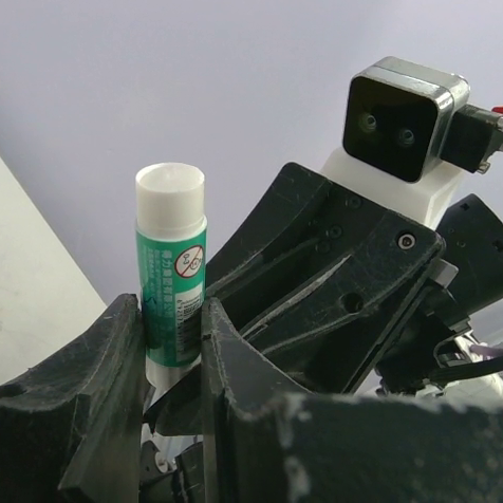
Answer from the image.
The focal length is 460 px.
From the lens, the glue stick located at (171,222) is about 116 millimeters away.
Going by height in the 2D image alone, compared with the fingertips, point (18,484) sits lower.
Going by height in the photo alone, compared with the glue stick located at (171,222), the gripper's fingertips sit lower.
